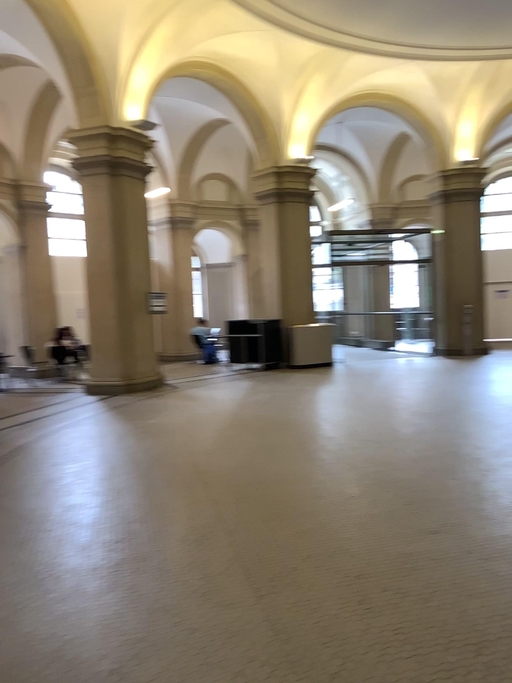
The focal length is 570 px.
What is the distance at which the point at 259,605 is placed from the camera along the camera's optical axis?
2689mm

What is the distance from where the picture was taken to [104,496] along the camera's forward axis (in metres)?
4.36

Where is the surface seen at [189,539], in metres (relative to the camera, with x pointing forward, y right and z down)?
(3.51, -0.42, 1.23)

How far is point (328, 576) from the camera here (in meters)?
2.94

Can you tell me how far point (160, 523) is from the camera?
379 cm

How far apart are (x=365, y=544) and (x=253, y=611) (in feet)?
3.06

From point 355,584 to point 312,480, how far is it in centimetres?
169

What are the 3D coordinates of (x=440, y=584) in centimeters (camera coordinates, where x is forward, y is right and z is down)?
(283, 91, 122)

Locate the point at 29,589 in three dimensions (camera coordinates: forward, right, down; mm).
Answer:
(2951, -1184, 1300)

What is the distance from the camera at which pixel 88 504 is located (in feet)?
13.8

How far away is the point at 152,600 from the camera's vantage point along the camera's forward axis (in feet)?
9.16

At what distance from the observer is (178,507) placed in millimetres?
4078

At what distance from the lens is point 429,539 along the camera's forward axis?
132 inches

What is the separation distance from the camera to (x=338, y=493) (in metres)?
4.21
